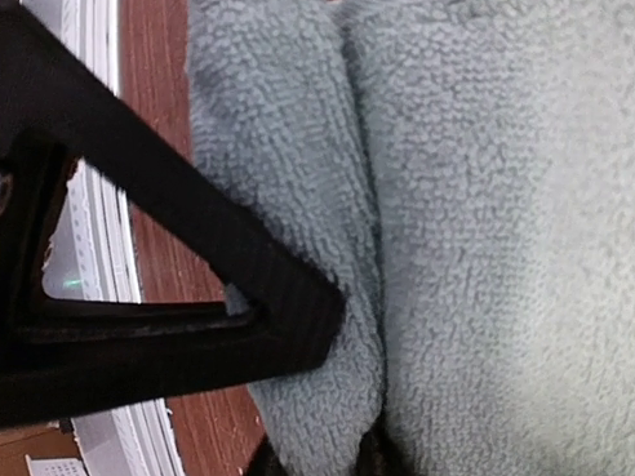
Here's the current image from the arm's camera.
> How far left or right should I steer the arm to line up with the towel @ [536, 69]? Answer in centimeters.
right by 3.1 centimeters
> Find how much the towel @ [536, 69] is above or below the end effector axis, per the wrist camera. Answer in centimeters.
up by 8.4 centimeters
